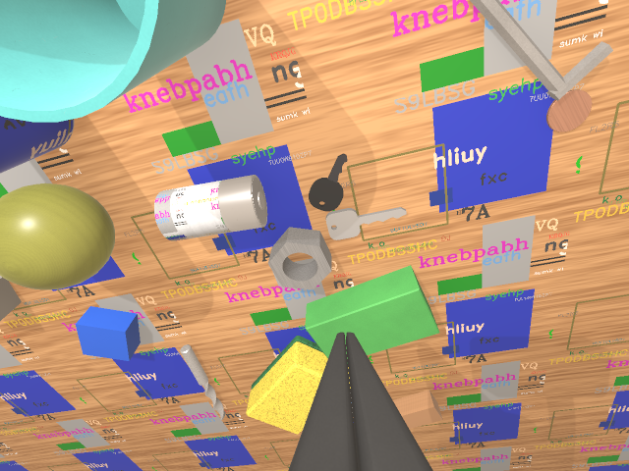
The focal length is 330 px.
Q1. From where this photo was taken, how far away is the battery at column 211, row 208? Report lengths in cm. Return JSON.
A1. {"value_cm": 19.3}

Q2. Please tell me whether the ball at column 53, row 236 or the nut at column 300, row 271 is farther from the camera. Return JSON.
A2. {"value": "nut"}

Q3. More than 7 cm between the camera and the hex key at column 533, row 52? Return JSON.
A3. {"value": true}

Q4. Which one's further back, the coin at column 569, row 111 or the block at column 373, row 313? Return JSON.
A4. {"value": "block"}

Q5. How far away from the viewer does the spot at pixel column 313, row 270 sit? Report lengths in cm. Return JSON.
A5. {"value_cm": 23.9}

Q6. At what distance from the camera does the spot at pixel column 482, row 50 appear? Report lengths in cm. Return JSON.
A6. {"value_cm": 17.5}

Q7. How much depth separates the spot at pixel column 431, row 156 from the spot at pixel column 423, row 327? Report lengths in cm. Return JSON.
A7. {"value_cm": 3.9}

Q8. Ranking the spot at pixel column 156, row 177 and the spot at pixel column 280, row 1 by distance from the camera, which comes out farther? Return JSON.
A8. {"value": "spot at pixel column 156, row 177"}

